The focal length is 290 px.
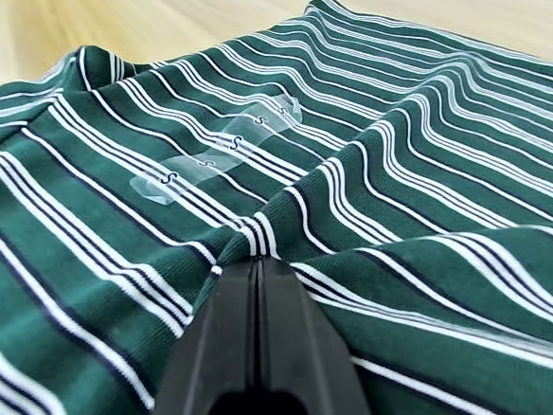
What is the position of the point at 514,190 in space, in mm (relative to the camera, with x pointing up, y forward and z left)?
(7, 127, -102)

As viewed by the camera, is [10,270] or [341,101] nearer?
[10,270]

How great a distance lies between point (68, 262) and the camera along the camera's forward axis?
0.312 ft

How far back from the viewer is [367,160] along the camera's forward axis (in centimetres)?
12.8

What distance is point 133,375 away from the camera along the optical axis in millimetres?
73

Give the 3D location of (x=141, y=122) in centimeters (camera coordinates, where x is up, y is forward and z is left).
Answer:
(4.1, 14.1, 6.6)

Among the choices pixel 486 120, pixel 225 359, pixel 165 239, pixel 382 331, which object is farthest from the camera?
pixel 486 120

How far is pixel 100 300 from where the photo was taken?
85mm

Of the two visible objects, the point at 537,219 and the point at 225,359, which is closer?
the point at 225,359

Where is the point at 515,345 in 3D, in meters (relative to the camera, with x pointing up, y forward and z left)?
(-0.034, 0.070, -0.059)

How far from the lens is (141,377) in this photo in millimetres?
73

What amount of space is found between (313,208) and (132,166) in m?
0.080

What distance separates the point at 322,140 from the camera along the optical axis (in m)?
0.144

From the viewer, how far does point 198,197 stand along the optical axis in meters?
0.116

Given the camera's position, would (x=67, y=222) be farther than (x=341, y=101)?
No

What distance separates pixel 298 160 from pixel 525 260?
0.089 meters

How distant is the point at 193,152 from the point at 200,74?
0.064 metres

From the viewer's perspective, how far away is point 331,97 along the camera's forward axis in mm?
173

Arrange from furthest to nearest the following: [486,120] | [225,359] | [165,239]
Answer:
[486,120] > [165,239] > [225,359]

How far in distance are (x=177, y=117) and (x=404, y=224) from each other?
0.118 metres

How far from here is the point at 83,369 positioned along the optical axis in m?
0.074

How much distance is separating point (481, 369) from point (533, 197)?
0.093m
